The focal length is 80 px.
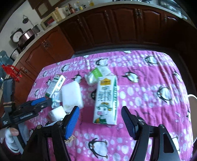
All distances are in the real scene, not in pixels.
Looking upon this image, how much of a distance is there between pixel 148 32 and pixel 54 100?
1291 mm

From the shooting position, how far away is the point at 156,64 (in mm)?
204

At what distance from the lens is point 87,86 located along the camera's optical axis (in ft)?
0.811

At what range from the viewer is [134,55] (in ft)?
0.823

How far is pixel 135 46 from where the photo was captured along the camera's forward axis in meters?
0.991

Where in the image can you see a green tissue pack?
(97, 75)

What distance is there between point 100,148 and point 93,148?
0.017m

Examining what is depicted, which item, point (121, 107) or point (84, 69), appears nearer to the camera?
point (121, 107)

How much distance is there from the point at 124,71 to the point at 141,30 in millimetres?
1036

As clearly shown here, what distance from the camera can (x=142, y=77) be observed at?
202mm

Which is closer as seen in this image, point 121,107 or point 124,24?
point 121,107

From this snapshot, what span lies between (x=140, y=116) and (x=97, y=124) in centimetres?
11.1

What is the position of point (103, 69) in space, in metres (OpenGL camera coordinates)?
(0.014, 0.059, -0.234)

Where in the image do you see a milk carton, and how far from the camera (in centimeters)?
[106,100], 16.4 centimeters

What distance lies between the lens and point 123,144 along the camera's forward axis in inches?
5.20

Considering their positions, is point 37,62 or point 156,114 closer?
point 156,114

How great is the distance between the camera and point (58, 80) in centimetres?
27.1

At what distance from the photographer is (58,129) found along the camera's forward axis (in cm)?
6.0

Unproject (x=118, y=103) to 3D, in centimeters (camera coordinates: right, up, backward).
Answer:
(5.1, -3.9, -19.1)
